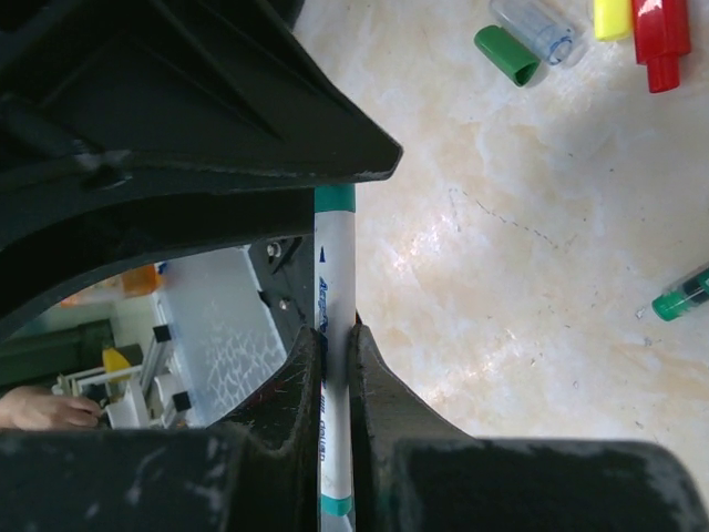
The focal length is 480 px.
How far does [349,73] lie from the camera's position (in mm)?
310

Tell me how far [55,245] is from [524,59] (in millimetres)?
187

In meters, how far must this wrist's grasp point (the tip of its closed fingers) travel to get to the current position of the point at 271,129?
0.065

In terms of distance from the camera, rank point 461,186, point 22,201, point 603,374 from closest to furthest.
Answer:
point 22,201
point 603,374
point 461,186

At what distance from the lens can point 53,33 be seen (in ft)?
0.285

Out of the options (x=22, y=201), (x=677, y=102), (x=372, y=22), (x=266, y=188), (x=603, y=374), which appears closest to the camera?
(x=22, y=201)

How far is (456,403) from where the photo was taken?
10.96 inches

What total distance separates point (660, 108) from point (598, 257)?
60mm

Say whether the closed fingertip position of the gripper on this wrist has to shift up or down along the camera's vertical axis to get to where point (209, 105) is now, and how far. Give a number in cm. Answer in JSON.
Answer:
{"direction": "up", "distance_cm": 5.9}

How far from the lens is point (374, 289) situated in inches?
12.83

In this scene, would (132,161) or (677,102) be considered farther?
(677,102)

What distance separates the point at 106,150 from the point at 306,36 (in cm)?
28.7

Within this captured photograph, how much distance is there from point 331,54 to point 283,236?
0.679ft

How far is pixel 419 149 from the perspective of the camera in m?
0.270

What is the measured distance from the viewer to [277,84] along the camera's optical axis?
0.124 metres

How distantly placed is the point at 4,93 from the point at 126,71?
0.027 metres

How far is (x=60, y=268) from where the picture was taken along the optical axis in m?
0.132

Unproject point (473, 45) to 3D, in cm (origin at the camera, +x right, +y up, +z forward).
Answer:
(5.7, 10.5, 22.9)

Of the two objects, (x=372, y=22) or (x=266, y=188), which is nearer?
(x=266, y=188)

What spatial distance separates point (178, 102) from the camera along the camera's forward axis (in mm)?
108

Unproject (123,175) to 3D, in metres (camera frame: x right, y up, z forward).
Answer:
(-0.046, 0.018, 0.095)

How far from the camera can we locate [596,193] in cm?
19.2

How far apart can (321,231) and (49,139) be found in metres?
0.071

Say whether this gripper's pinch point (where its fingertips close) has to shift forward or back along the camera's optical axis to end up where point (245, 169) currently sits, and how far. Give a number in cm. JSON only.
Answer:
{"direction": "back", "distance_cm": 3.8}

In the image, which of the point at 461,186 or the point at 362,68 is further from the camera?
the point at 362,68

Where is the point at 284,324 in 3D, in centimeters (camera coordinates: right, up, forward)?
(-6.3, -5.2, 43.2)

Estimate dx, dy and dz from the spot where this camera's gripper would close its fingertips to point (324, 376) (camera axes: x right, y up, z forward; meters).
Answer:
(-0.002, -0.003, -0.044)
